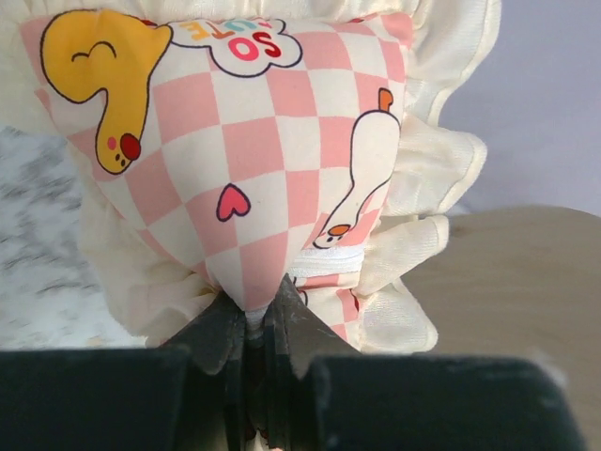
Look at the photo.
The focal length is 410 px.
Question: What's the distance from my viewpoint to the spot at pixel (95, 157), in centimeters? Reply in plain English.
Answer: From the viewpoint of this photo, the spot at pixel (95, 157) is 10.9cm away.

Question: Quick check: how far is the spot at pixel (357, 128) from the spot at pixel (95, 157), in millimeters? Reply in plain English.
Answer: A straight line from the spot at pixel (357, 128) to the spot at pixel (95, 157) would be 79mm long.

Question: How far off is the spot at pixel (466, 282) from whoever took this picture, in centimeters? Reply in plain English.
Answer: Measured from the camera, the spot at pixel (466, 282) is 31.7cm away.

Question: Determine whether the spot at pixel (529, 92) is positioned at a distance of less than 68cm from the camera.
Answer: yes

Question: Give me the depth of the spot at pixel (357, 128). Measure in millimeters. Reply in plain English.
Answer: The distance from the camera to the spot at pixel (357, 128) is 130mm.

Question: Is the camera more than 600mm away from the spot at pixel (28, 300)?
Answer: no

